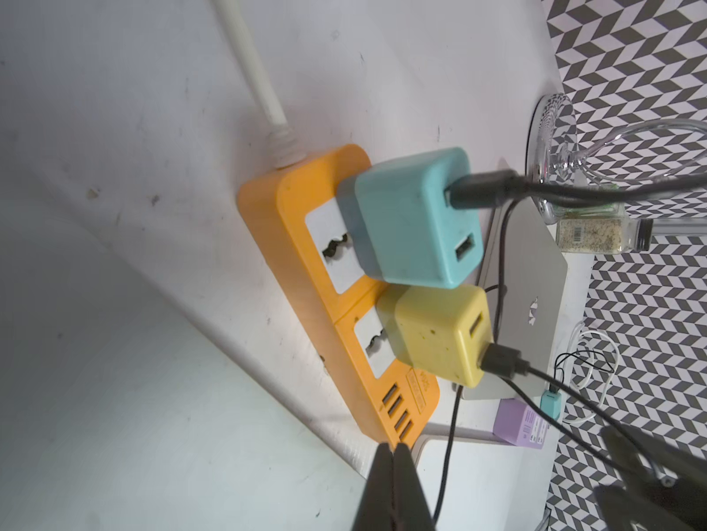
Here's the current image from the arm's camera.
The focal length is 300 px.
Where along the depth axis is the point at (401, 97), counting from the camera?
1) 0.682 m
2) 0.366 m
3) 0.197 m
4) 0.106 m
3) 0.197 m

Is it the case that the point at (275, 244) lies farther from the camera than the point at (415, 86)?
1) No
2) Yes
1) No

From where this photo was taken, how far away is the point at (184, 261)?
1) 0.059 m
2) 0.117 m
2) 0.117 m

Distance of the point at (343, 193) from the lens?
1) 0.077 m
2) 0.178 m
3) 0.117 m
3) 0.117 m

